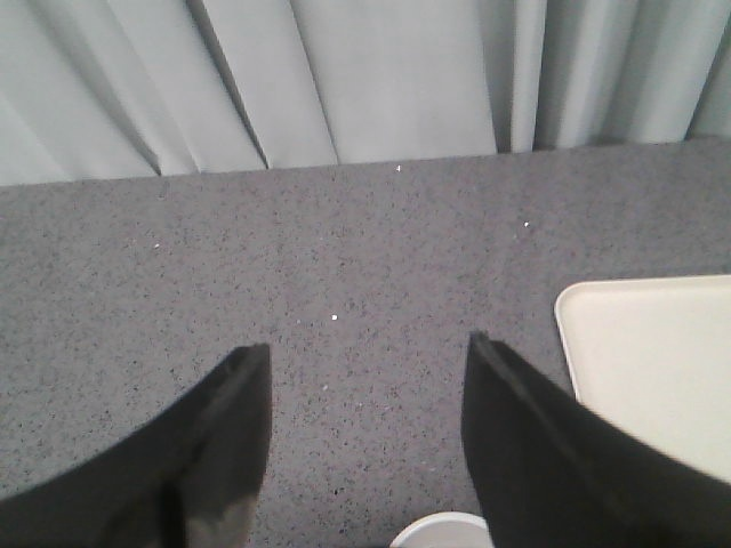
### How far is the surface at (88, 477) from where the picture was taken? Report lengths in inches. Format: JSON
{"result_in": 2.7}

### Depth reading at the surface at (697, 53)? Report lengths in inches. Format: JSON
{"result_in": 22.4}

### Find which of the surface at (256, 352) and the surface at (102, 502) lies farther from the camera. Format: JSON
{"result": "surface at (256, 352)"}

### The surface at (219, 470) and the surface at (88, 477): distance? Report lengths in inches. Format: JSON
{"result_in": 0.8}

